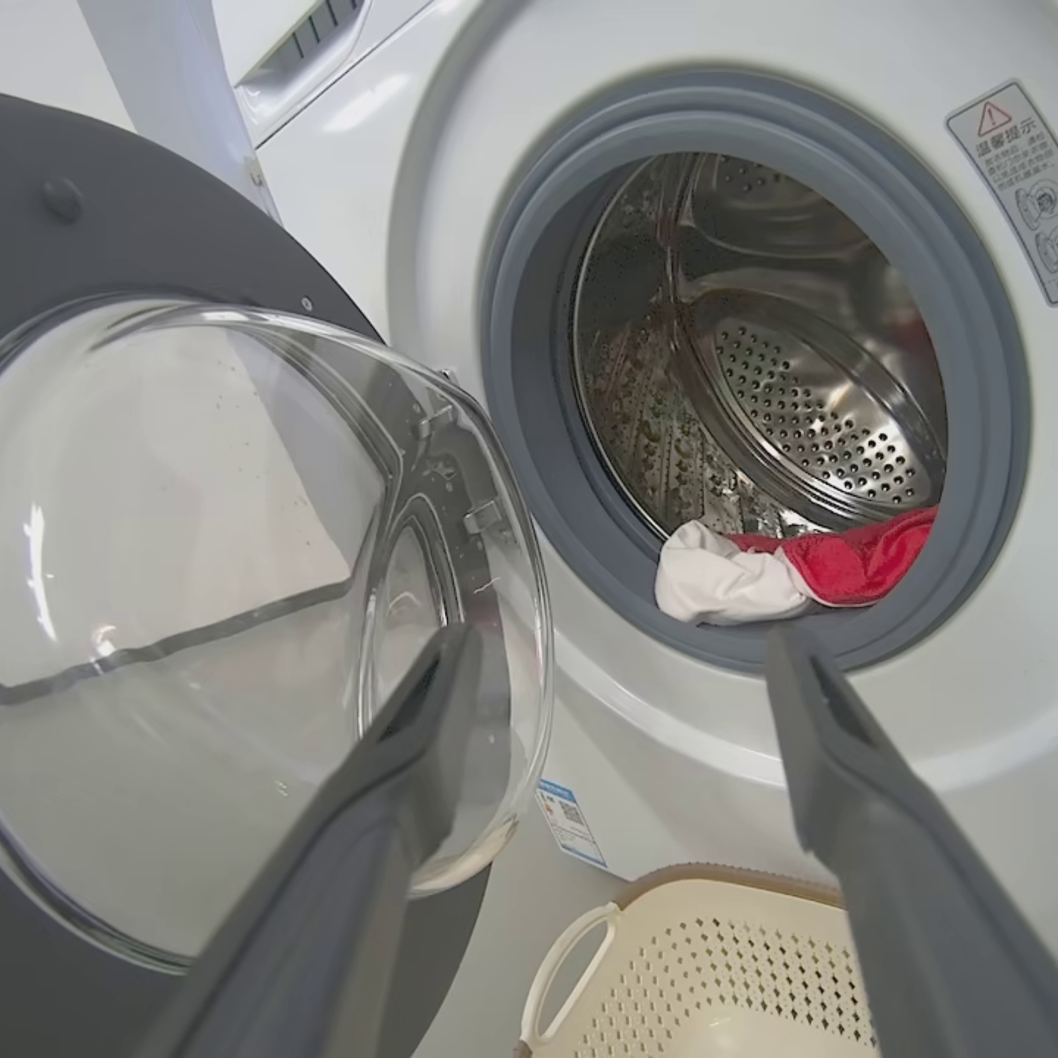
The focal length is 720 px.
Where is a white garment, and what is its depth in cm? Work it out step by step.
Pixel: (722, 585)
Opposite edges: (661, 559), (796, 613)
Span in the image = sqrt((796 - 661)**2 + (613 - 559)**2) = 145 px
Real span ~ 9.5 cm
Depth = focal length * real span / span in the image = 720 * 9.5 / 145 = 47.2 cm
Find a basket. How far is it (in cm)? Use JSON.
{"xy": [722, 974], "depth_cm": 52.1}
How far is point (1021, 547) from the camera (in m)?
0.314
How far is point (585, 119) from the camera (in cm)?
34.8
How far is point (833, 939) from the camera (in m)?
0.465
